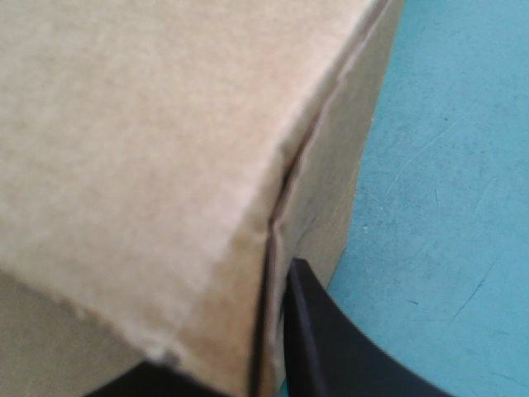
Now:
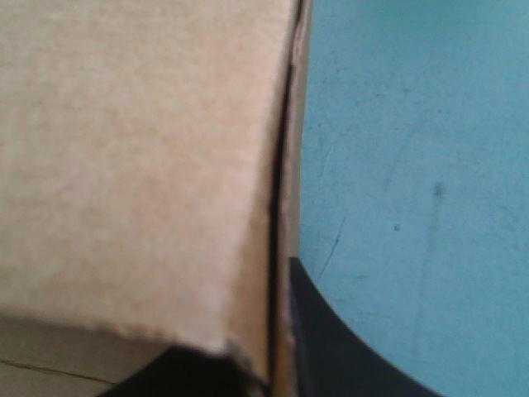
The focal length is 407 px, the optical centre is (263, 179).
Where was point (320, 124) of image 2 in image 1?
[483, 151]
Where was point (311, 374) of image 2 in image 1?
on the gripper
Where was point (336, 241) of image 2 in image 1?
[479, 285]
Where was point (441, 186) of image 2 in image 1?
out of view
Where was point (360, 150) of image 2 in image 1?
[527, 191]
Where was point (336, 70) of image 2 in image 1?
[513, 96]
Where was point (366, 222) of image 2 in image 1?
[519, 273]
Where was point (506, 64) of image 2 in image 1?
out of view
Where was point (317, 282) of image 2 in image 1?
[449, 324]
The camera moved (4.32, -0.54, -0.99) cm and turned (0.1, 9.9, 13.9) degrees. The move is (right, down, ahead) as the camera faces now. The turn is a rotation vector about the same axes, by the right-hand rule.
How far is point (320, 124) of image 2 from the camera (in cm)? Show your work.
In image 1: (483, 151)
Lens distortion: small
With the camera's turn undone = (483, 151) rotated by (-0.1, -9.9, -13.9) degrees = (388, 113)
Shift in x = 388 − 320 = 68 px
Pixels from centre = 388 − 263 = 125 px
Depth = (focal length × move right − pixels from centre × move ahead) ÷ shift = (407 × 4.32 − 125 × (-0.99)) ÷ 68 = (1758.24 − (-123.75)) ÷ 68 = 1881.99 ÷ 68 = 27.7 cm
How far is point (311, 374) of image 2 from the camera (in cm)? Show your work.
In image 1: it moves with the camera, so can't triangulate
Estimated depth ≈ 6.5 cm
